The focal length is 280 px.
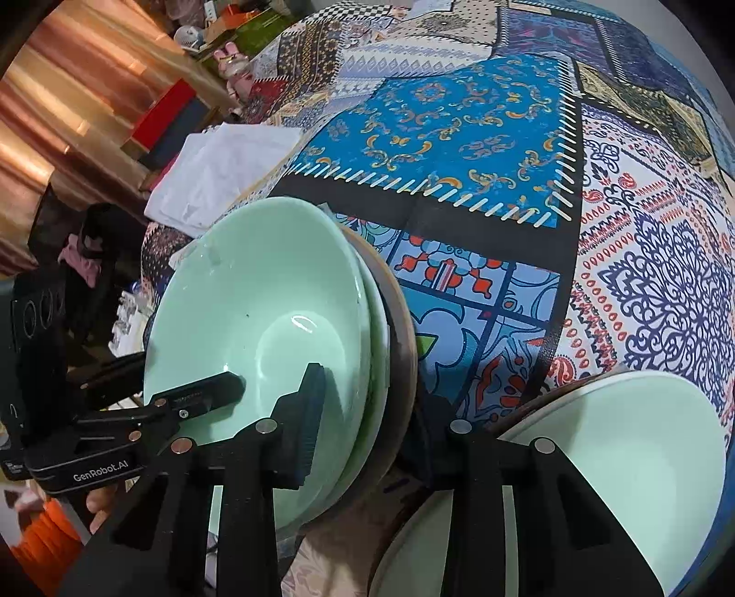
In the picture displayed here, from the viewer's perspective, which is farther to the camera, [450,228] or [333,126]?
[333,126]

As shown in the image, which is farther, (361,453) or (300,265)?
(300,265)

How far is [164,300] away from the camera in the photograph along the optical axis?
0.141 m

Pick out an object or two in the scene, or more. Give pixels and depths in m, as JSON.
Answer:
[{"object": "pale green bowl", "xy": [257, 294], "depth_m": 0.151}, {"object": "folded white cloth", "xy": [221, 170], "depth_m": 0.501}, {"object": "wooden plate", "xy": [404, 322], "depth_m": 0.100}, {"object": "green plate", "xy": [379, 331], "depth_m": 0.089}, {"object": "patchwork tablecloth", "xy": [460, 138], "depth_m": 0.172}]

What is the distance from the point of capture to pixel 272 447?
7.0cm

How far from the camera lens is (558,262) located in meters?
0.117

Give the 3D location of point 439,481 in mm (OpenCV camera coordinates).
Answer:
(21, 47, 62)

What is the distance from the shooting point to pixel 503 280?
5.04 inches

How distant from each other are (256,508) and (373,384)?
0.163ft

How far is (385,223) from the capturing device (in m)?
0.169

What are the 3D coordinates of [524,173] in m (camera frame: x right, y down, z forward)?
(0.105, -0.084, 0.144)

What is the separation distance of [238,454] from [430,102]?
0.271 meters

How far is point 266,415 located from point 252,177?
0.462m

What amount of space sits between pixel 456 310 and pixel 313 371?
7.4 cm

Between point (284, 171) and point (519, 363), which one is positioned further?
point (284, 171)

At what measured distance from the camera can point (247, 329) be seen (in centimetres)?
15.7

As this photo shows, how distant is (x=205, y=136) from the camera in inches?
21.35

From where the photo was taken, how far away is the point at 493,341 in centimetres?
12.0
